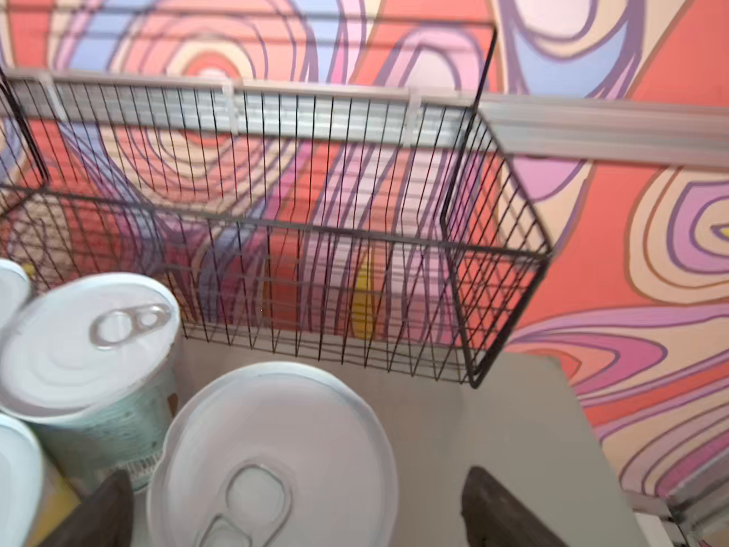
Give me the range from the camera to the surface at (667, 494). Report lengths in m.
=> That's 0.606 m.
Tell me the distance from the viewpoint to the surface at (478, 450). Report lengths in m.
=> Estimated at 0.196 m.
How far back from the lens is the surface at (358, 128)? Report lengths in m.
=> 0.279 m.
